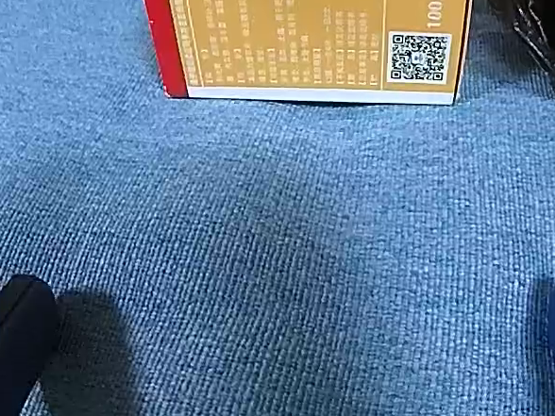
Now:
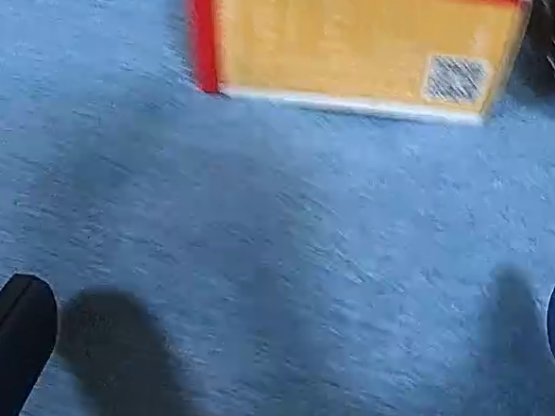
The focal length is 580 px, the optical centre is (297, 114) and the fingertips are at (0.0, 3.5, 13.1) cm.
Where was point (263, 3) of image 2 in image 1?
out of view
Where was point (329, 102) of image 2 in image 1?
[293, 94]
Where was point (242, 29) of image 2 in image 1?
[196, 24]
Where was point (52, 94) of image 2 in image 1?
[28, 106]
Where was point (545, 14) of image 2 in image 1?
out of view
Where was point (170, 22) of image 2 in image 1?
[141, 36]
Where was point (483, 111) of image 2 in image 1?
[454, 89]
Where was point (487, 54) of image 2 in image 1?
[447, 26]
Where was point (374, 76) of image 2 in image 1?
[334, 63]
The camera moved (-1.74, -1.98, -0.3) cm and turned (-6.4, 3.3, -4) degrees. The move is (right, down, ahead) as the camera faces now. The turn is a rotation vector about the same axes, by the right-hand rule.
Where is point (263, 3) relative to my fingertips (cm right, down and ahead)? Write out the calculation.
Match in image 1: out of view, so can't triangulate
Depth by eye: about 13.7 cm
Right of the camera = (x - centre x) * depth / focal length = (263 - 297) * 13.7 / 580 = -0.8 cm
Down from the camera = (y - centre y) * depth / focal length = (3 - 114) * 13.7 / 580 = -2.6 cm
Offset = (right, down, depth) - fingertips = (-0.8, -2.6, 13.7) - (0.0, 3.5, 13.1) = (-0.8, -6.1, 0.6) cm
Between the fingers? no
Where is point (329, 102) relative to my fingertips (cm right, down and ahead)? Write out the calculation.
Match in image 1: (293, 94)
Lens distortion: small
Without the rotation = (293, 94) rotated by (6.4, -3.3, 4) degrees = (263, 27)
Disparity in y = 27 - 102 = -75 px
Pixels from centre = 27 - 114 = -87 px
Depth = (focal length * move down - pixels from centre * move ahead) / disparity = (580 * (-1.98) - (-87) * (-0.3)) / (-75) = (-1148.4 - 26.1) / (-75) = -1174.5 / (-75) = 15.7 cm
Right of the camera = (x - centre x) * depth / focal length = (329 - 297) * 15.7 / 580 = 0.9 cm
Down from the camera = (y - centre y) * depth / focal length = (102 - 114) * 15.7 / 580 = -0.3 cm
Offset = (right, down, depth) - fingertips = (0.9, -0.3, 15.7) - (0.0, 3.5, 13.1) = (0.9, -3.8, 2.6) cm
Between the fingers? no
